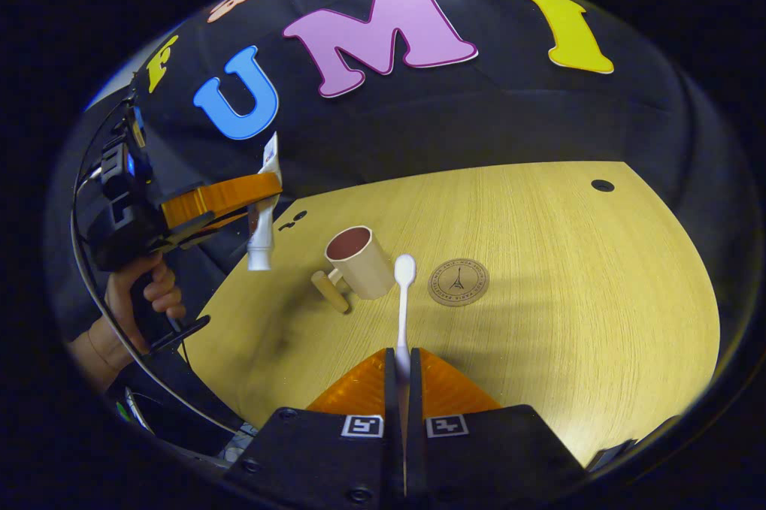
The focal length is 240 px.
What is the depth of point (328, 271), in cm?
46.4
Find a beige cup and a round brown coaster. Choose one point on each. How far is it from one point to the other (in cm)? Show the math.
Beige cup: pixel (356, 255), depth ≈ 30.9 cm
Round brown coaster: pixel (460, 278), depth ≈ 33.9 cm
Difference in the image plane ≈ 14.9 cm
Depth difference = 33.9 - 30.9 = 3.0 cm
Straight-line distance = √(difference in the image plane² + depth difference²) = √(14.9² + 3.0²) = 15.2 cm
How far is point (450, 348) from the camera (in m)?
0.258
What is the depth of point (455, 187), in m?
0.541
